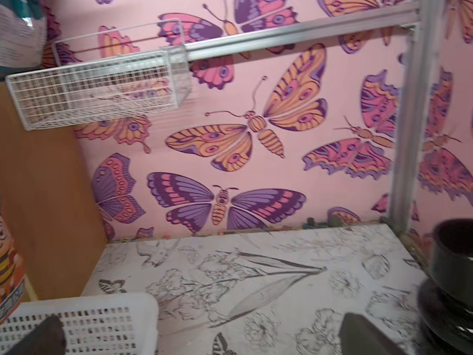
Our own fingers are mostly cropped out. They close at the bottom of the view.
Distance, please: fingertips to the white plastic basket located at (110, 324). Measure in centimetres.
My estimate: 40.5cm.
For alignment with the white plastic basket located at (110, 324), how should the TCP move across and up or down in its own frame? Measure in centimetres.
Move 14.4cm left and 30.2cm down.
